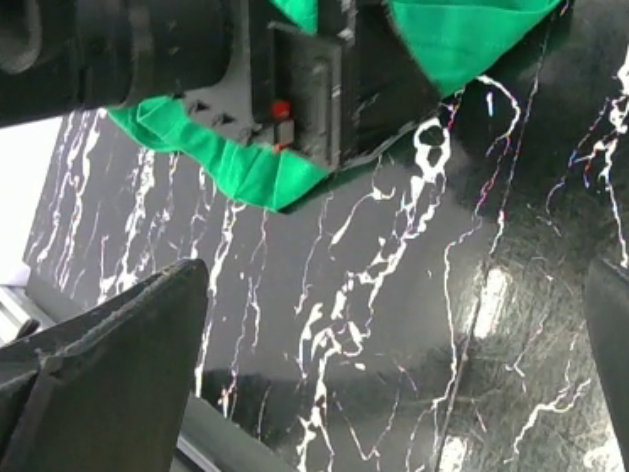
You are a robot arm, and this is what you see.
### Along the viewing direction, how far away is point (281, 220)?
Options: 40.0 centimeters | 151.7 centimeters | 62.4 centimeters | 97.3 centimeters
40.0 centimeters

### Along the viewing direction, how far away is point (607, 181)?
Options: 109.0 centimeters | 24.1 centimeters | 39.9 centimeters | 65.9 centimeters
24.1 centimeters

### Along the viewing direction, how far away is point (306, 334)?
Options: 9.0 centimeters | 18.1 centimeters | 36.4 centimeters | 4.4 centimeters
36.4 centimeters

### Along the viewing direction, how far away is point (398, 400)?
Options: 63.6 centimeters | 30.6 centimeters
30.6 centimeters

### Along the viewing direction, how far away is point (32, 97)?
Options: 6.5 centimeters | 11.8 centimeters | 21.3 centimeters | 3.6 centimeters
21.3 centimeters

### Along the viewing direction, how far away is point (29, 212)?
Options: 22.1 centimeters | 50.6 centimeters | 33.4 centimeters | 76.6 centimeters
76.6 centimeters

